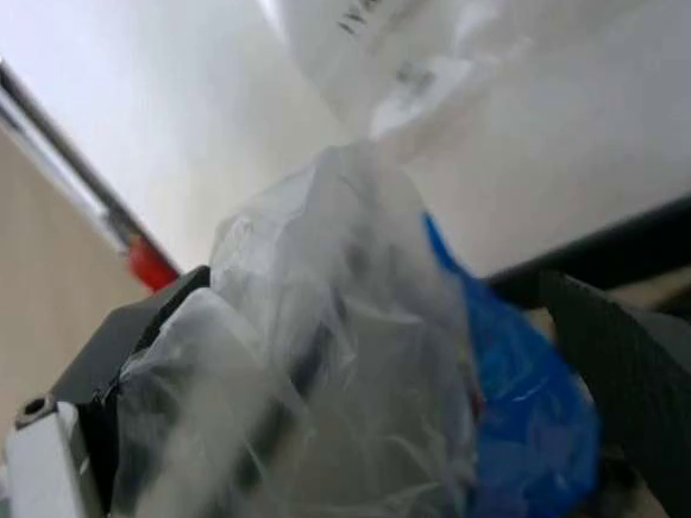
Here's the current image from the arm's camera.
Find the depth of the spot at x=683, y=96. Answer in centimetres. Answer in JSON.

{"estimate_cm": 28.8}

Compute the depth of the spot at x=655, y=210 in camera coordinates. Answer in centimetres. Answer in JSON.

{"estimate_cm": 33.3}

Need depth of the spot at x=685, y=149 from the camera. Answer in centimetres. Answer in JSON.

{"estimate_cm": 30.3}

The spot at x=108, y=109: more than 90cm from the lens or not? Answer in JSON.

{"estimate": false}

